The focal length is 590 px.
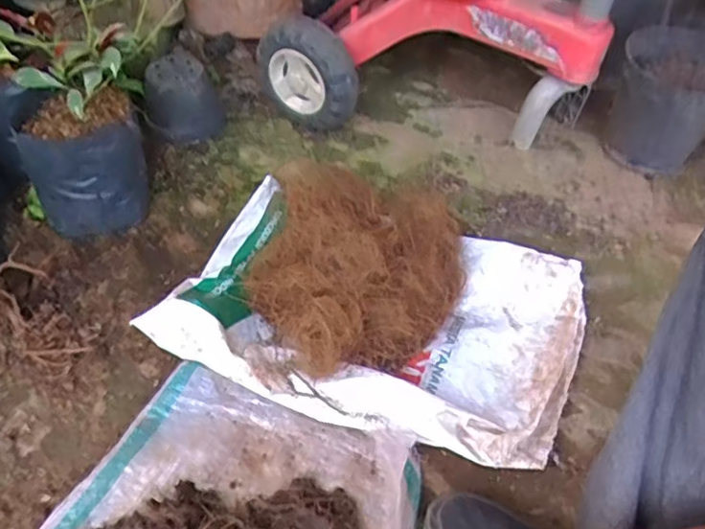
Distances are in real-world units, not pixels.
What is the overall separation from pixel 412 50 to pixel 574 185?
42.4cm

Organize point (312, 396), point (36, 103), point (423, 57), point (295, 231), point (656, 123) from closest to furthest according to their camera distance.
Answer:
point (312, 396) → point (295, 231) → point (36, 103) → point (656, 123) → point (423, 57)

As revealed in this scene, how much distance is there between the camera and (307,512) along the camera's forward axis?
0.561 m

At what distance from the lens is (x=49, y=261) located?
786mm

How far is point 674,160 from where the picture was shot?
1025 millimetres

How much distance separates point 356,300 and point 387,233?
0.106 meters

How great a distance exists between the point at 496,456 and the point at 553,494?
0.077m

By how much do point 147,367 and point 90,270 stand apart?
182mm

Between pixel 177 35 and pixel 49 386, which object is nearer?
pixel 49 386

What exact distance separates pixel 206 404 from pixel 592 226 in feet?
1.998

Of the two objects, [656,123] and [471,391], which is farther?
[656,123]

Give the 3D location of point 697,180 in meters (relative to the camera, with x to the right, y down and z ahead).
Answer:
(0.568, -0.138, 0.967)

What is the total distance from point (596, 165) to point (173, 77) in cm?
69.7

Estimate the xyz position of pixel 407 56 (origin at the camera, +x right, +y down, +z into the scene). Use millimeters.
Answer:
(108, -407, 1149)

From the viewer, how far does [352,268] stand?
666 mm

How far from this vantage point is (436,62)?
1.113 meters

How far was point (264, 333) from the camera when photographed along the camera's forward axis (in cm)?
72.5

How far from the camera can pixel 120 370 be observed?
0.692 meters

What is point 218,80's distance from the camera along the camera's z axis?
3.555 feet

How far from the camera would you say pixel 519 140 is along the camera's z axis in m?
0.974

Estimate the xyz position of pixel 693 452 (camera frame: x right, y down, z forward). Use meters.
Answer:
(0.210, 0.116, 0.363)

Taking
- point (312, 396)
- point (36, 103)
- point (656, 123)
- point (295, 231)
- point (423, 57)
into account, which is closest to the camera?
point (312, 396)

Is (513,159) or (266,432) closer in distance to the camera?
(266,432)
